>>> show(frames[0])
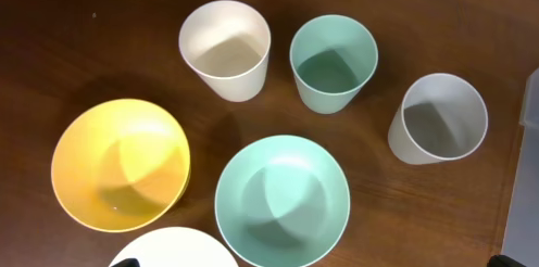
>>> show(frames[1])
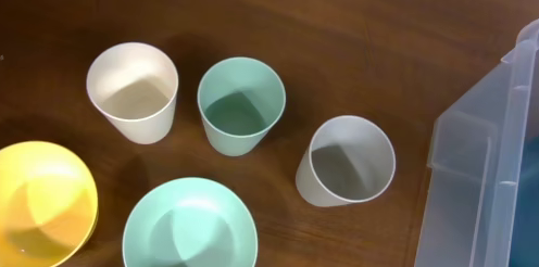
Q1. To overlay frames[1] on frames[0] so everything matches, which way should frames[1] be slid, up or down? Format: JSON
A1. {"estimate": "up"}

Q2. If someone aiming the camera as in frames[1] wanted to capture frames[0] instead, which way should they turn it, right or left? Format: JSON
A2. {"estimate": "left"}

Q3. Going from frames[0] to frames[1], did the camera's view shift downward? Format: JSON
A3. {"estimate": "no"}

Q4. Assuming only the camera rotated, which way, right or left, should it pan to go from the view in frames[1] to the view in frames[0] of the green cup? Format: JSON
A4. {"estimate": "left"}

